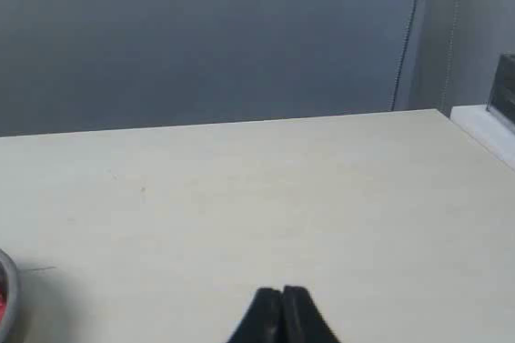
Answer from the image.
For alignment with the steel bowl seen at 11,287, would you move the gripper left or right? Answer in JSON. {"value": "left"}
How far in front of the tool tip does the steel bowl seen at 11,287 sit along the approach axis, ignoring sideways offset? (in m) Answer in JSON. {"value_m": 0.182}
